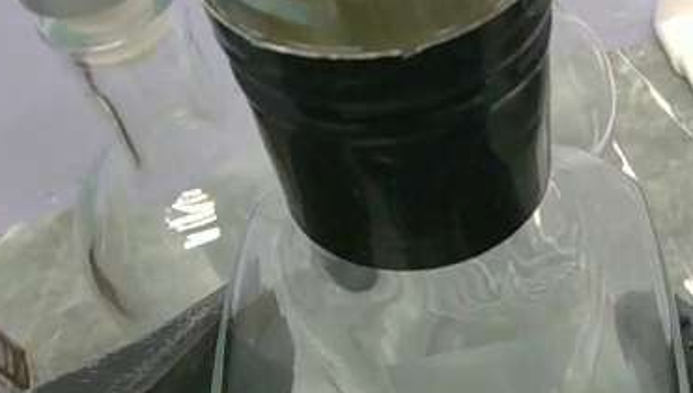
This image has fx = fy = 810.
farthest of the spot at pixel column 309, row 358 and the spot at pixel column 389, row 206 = The spot at pixel column 309, row 358.
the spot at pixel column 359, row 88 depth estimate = 0.078 m.
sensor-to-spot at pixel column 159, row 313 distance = 0.270 m.
